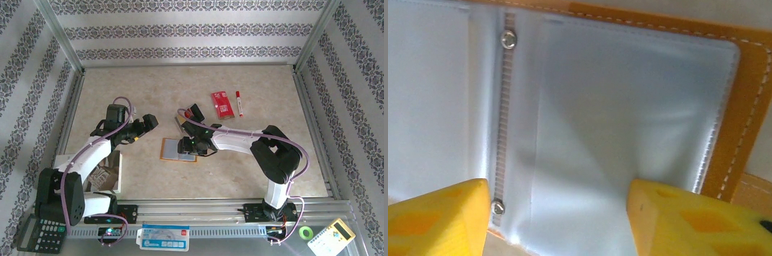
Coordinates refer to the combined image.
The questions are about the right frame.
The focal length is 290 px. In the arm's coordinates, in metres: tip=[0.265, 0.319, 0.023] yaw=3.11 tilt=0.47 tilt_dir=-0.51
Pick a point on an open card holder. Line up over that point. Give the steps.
Open card holder: pixel (618, 91)
Spot straight below the gripper: (567, 186)
Error right in the picture ~ 0.016 m
Error up in the picture ~ 0.035 m
Picture right, in the arm's axes = (cos(yaw), sin(yaw)) = (cos(3.11), sin(3.11)) = (-1.000, 0.032)
Picture up, in the arm's axes = (-sin(yaw), cos(yaw)) = (-0.032, -1.000)
Move = error right * picture right + error up * picture up = 0.016 * (-1.000, 0.032) + 0.035 * (-0.032, -1.000) = (-0.017, -0.034) m
New position = tip + move = (0.265, 0.319) + (-0.017, -0.034) = (0.248, 0.285) m
Distance to move = sqrt((-0.017)**2 + (-0.034)**2) = 0.038 m
Lined up to begin with (within 0.02 m)? 0.038 >= 0.02, so no
